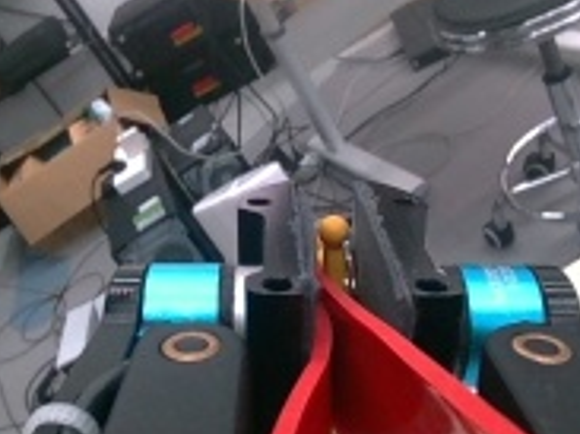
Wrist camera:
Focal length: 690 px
Question: What's the length of the vector from the surface at (x=483, y=207) to the surface at (x=232, y=33)?
Answer: ~1.47 m.

Question: What's the length of the vector from the surface at (x=112, y=172) to the surface at (x=115, y=245)?
Answer: ~0.27 m.

Question: What's the length of the vector from the surface at (x=175, y=175) to the surface at (x=416, y=255)?
Answer: ~1.57 m.

Question: What's the range from the camera to the surface at (x=232, y=33)?
Answer: ~2.63 m.

Question: which one is more distant the surface at (x=559, y=20) or the surface at (x=483, y=207)
Answer: The surface at (x=483, y=207).

Question: Report the depth value at the surface at (x=416, y=255).
Answer: ~0.10 m.

Question: How far away from the viewer does the surface at (x=175, y=175) sit?
Answer: ~1.63 m.

Question: please estimate depth for the surface at (x=115, y=245)
Answer: ~1.42 m.

